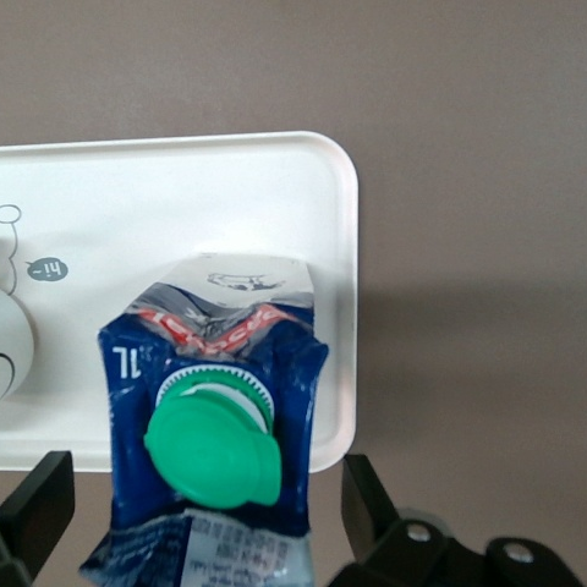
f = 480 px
Is the claw currently positioned left of the tray at (82, 223)? Write 1 for yes and 0 for no.
0
For a robot that picked up the tray at (82, 223), which way would it carry it to reach the green cap at (207, 445), left or right in the frame?
right
Is the tray at (82, 223) supposed to come closer to the camera or go farther from the camera to get to the green cap at (207, 445)?
closer
Within the camera frame, is the tray at (82, 223) situated up or down from the green cap at (207, 445)?
up
